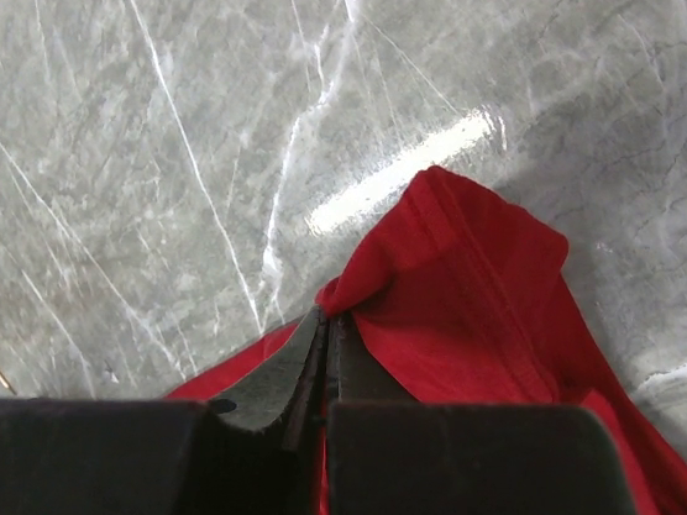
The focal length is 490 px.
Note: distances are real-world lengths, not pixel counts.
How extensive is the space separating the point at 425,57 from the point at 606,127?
70mm

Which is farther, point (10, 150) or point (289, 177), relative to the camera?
point (10, 150)

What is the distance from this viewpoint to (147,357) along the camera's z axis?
0.370m

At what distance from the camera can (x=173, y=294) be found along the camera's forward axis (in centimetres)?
32.2

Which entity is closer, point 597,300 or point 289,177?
point 597,300

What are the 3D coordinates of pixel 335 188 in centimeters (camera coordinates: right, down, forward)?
(-0.4, -3.2, 22.7)

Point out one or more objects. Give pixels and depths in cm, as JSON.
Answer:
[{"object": "red cloth", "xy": [475, 298], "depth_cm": 17.4}]

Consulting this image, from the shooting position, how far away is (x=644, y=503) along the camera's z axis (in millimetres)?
189

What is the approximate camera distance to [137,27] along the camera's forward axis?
255 mm

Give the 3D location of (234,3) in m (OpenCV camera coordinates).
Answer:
(-0.050, -0.116, 0.219)

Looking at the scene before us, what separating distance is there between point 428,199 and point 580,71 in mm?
66

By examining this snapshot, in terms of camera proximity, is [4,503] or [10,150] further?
[10,150]

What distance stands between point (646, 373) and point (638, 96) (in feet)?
0.340

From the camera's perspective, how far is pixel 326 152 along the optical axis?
0.223 metres

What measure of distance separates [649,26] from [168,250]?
27.0 cm

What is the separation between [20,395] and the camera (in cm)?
53.8

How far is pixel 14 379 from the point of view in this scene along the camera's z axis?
0.531 metres

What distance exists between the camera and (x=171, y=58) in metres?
0.251
